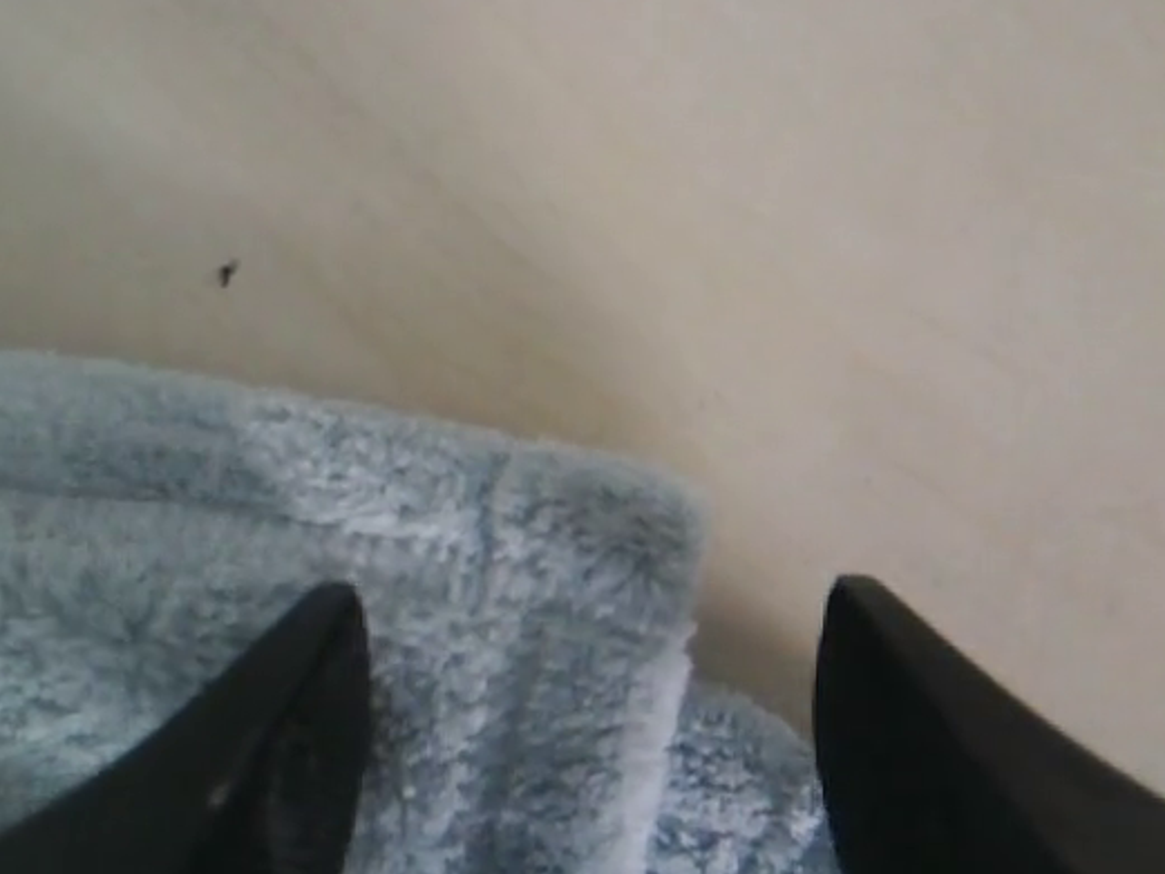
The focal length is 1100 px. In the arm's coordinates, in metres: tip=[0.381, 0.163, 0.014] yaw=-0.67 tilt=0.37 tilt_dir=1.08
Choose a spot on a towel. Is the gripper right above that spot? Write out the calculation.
Towel: pixel (99, 524)
Where the gripper would land: (591, 654)
Offset right in the picture ≈ -0.055 m
Offset up in the picture ≈ 0.013 m
Picture right, in the arm's axes = (cos(yaw), sin(yaw)) = (cos(-0.67), sin(-0.67)) = (0.784, -0.621)
Picture up, in the arm's axes = (-sin(yaw), cos(yaw)) = (0.621, 0.784)
Move = offset right × picture right + offset up × picture up = -0.055 × (0.784, -0.621) + 0.013 × (0.621, 0.784) = (-0.035, 0.044) m
Goal = tip + move = (0.381, 0.163) + (-0.035, 0.044) = (0.346, 0.207) m
Length of the move = √((-0.035)² + 0.044²) = 0.056 m
Lined up (within 0.02 m)? 0.056 ≥ 0.02, so no
